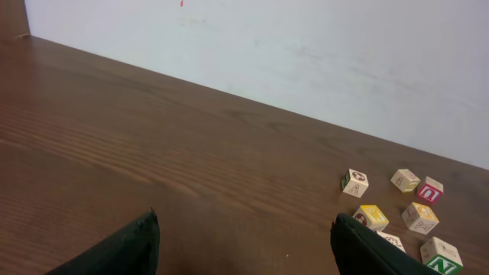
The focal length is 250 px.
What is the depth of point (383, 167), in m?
0.51
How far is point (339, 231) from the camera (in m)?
0.09
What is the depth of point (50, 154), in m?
0.31
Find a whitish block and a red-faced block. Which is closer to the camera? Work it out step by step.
Whitish block: at (354, 182), depth ~ 38.5 cm
Red-faced block: at (430, 189), depth ~ 43.3 cm
Comparison: 38.5 < 43.3
Answer: whitish block
